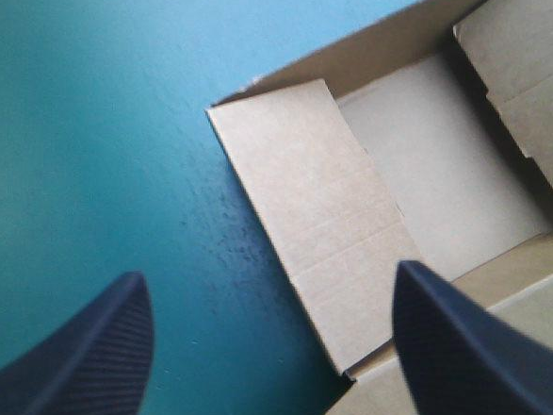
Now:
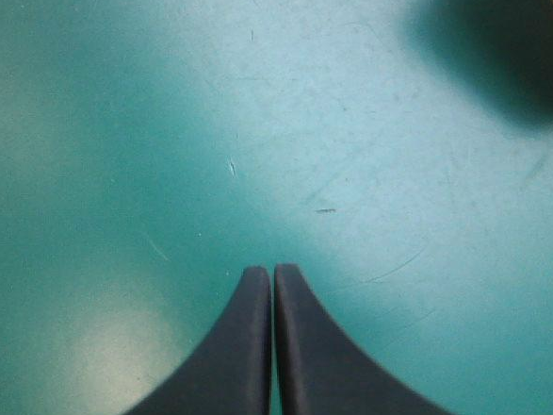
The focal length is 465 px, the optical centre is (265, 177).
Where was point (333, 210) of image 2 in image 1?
out of view
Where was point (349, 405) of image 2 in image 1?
on the gripper
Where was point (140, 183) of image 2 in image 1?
out of view
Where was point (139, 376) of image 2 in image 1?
out of view
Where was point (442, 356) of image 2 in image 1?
out of view
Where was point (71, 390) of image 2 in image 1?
out of view
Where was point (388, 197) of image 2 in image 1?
out of view
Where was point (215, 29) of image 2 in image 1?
out of view
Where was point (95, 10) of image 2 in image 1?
out of view
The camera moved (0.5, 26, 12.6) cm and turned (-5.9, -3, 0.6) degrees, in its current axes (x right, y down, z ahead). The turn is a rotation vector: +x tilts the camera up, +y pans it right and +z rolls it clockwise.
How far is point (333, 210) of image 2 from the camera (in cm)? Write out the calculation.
Match in image 1: out of view, so can't triangulate
Estimated depth ≈ 22.2 cm
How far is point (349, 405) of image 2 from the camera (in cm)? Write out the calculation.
Match in image 1: it moves with the camera, so can't triangulate
Estimated depth ≈ 6.2 cm
